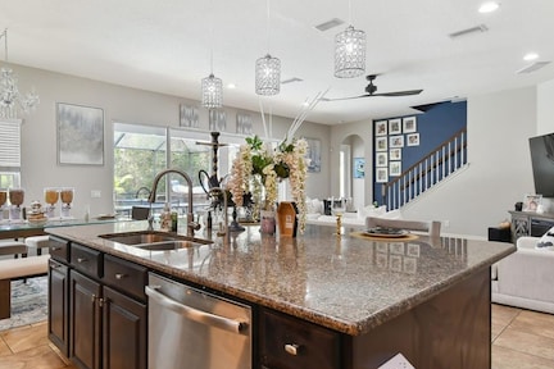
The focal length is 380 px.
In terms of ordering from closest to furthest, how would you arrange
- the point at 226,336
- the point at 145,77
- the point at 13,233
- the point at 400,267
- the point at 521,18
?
1. the point at 226,336
2. the point at 400,267
3. the point at 13,233
4. the point at 521,18
5. the point at 145,77

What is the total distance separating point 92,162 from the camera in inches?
220

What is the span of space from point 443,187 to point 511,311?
4519 millimetres

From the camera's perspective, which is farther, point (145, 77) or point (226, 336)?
point (145, 77)

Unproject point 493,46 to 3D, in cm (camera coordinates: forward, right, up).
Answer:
(493, 253, 165)

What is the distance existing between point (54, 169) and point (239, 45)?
327 centimetres

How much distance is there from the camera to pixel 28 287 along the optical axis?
13.0 feet

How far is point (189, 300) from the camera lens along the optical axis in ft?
4.18

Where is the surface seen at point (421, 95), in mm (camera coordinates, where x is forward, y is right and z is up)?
(7448, 2607, 1649)

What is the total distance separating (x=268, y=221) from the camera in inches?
86.8

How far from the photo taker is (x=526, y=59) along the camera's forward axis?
217 inches

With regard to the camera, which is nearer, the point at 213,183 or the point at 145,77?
the point at 213,183

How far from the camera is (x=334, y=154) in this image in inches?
424

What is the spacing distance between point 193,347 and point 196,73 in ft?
15.8

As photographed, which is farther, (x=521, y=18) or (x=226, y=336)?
(x=521, y=18)

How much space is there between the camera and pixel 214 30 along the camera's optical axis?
393 centimetres

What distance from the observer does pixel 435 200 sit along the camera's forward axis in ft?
26.8

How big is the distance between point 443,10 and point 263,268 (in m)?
3.54

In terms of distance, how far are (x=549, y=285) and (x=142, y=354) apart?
3.72 m

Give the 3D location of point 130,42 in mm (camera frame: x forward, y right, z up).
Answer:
(4181, -1715, 1645)

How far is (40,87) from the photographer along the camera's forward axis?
4.99 meters

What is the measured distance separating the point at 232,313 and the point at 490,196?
7.55m

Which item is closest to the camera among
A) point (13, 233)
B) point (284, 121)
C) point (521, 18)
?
point (13, 233)
